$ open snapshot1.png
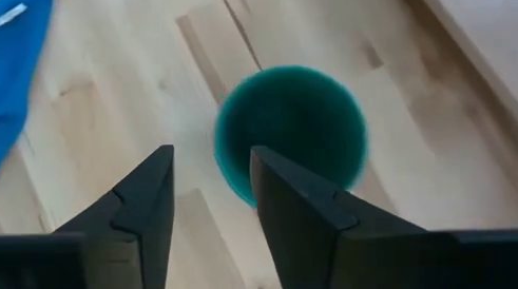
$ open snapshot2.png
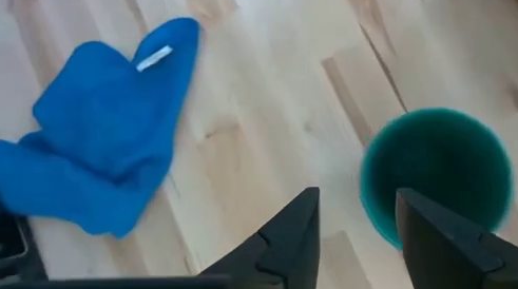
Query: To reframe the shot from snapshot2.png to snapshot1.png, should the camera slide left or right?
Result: right
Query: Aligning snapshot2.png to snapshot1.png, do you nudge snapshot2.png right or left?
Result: left
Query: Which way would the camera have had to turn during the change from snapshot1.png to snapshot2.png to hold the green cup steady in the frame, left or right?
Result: right
